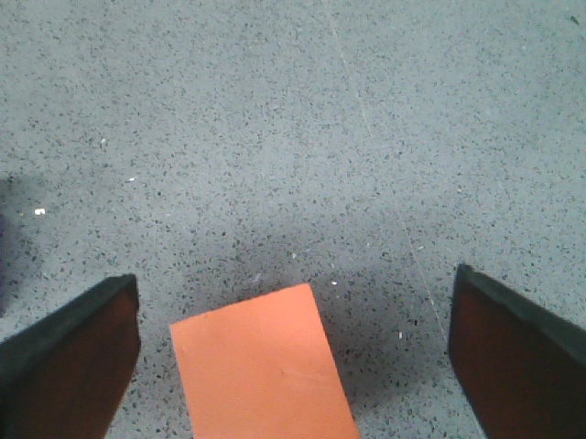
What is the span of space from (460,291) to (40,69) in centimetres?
29.8

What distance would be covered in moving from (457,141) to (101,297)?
27.0cm

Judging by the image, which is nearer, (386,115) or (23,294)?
(23,294)

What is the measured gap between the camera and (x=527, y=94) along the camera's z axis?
1.082ft

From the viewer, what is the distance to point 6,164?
0.262 metres

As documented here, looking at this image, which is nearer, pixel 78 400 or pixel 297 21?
pixel 78 400

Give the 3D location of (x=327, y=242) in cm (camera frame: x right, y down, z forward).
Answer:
(2.0, 2.6, 26.3)

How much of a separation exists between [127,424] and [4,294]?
9.3cm

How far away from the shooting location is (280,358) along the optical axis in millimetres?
175

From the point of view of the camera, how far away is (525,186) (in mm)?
295

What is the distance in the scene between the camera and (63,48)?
0.992 feet

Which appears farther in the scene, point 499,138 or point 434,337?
point 499,138

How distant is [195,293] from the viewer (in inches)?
9.53

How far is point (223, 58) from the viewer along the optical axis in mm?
314

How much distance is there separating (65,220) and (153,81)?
0.107 m

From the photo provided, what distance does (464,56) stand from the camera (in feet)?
1.116

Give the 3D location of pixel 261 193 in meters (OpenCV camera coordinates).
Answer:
(-0.020, -0.003, 0.272)

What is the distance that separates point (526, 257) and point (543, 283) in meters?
0.017

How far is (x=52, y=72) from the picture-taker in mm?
293

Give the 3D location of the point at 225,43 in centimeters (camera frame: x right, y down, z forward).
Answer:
(-4.8, -11.1, 32.0)

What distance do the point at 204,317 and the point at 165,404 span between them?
70mm

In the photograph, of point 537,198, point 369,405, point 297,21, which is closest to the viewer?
point 369,405

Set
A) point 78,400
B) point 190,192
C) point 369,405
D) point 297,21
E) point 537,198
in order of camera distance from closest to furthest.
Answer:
1. point 78,400
2. point 369,405
3. point 190,192
4. point 537,198
5. point 297,21
